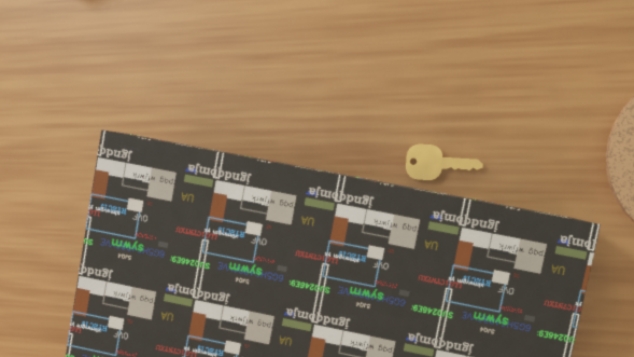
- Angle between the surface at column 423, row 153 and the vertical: 90 deg
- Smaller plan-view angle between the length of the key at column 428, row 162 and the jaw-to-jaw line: 4 deg
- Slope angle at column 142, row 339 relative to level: 8 deg
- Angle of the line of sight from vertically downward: 12 deg
